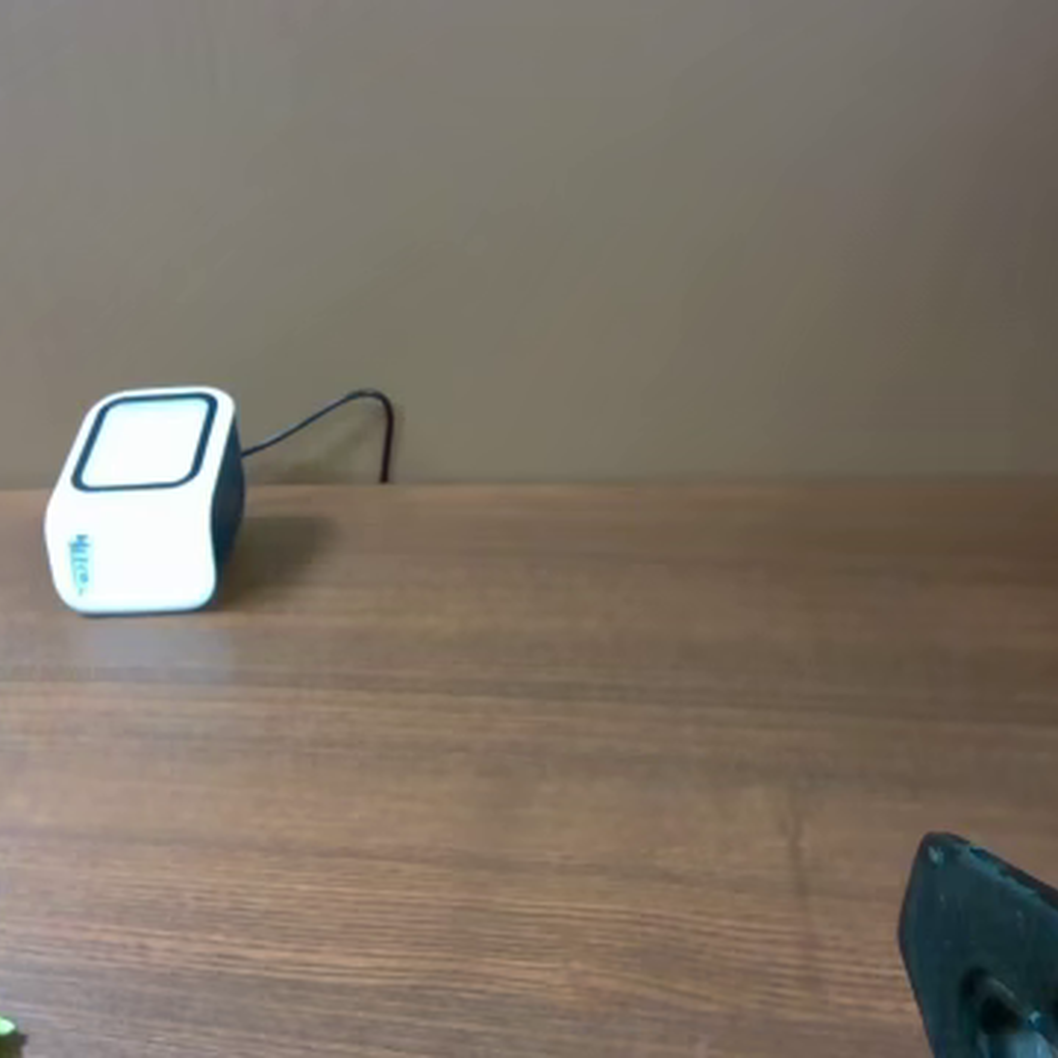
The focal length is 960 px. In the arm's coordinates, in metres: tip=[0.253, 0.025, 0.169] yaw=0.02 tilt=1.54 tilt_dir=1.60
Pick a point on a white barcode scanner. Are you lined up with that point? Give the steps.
White barcode scanner: pixel (148, 489)
Where the gripper would land if lowered vertically: below the image
Gap right in the image ~ -0.164 m
Gap up in the image ~ 0.381 m
Image right, in the arm's axes = (cos(yaw), sin(yaw)) = (cos(0.02), sin(0.02)) = (1.000, 0.020)
Image up, in the arm's axes = (-sin(yaw), cos(yaw)) = (-0.020, 1.000)
Move = gap right * image right + gap up * image up = -0.164 * (1.000, 0.020) + 0.381 * (-0.020, 1.000) = (-0.172, 0.378) m
Goal = tip + move = (0.253, 0.025) + (-0.172, 0.378) = (0.081, 0.403) m
Length of the move = sqrt((-0.172)**2 + 0.378**2) = 0.415 m
Lined up (within 0.02 m)? 0.415 >= 0.02, so no
